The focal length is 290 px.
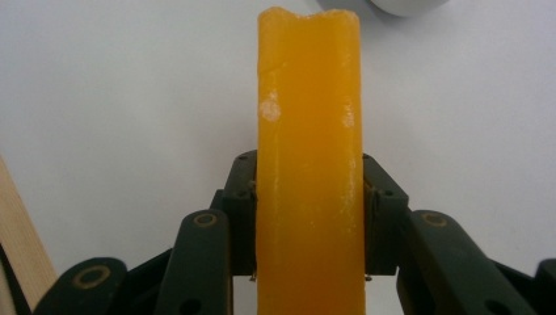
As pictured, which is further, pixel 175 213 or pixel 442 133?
pixel 442 133

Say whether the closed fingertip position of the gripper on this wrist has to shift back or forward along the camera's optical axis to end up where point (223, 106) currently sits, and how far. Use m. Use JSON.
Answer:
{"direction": "forward", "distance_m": 0.083}

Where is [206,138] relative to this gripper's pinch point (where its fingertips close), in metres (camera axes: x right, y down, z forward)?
(-0.056, -0.019, 0.078)

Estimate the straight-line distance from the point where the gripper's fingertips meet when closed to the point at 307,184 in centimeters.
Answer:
3.3

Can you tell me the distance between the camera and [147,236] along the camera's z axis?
177 mm

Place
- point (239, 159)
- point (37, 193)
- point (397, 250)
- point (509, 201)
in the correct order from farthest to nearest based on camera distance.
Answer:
point (509, 201) > point (37, 193) > point (239, 159) > point (397, 250)

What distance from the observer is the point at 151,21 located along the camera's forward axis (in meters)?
0.201

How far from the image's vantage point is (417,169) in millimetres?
200

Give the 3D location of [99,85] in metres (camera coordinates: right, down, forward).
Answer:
(-0.120, -0.048, 0.190)

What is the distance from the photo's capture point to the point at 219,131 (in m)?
0.192

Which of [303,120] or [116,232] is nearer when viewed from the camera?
[303,120]

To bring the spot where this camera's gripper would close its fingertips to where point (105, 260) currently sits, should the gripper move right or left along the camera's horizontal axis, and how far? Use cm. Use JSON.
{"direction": "left", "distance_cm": 4.5}

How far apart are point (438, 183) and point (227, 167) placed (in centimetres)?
14.7

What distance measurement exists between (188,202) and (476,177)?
201 millimetres

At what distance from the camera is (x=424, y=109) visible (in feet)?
0.682

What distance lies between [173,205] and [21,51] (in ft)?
0.478

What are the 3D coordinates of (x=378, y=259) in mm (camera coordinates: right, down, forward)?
(28, 28, 79)

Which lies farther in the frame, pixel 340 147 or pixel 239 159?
pixel 239 159

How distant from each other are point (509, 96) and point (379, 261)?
0.708ft

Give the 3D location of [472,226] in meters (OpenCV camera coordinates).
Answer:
(0.136, 0.048, 0.196)

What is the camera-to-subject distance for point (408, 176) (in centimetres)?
19.8

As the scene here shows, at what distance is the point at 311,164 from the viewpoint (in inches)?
3.14

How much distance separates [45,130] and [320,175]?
0.192 metres

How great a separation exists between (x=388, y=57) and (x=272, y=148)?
172mm

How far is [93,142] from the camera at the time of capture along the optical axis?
183 millimetres

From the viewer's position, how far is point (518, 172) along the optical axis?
0.676ft

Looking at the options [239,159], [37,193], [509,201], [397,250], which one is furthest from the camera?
[509,201]
